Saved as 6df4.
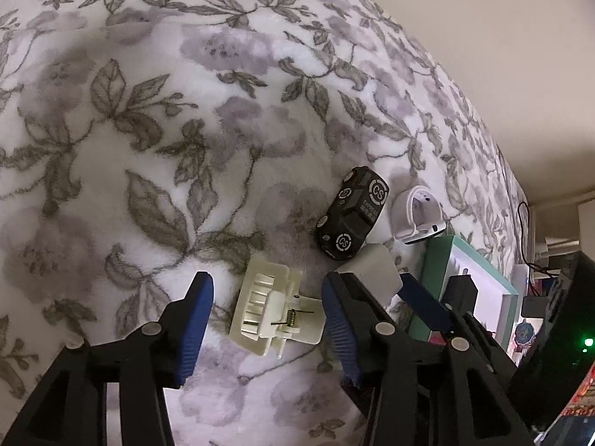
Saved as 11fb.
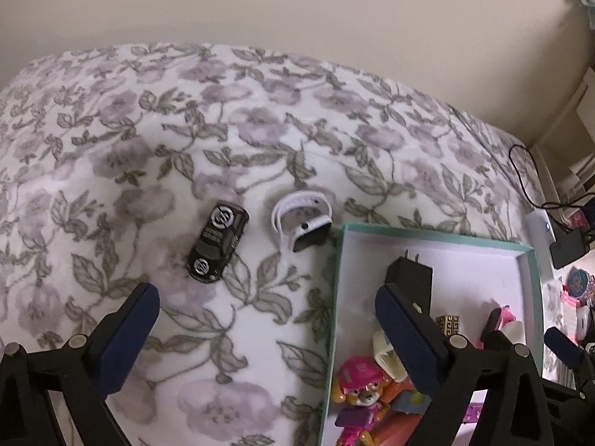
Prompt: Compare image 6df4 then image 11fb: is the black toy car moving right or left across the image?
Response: left

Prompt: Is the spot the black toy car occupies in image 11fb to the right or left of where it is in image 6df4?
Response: left

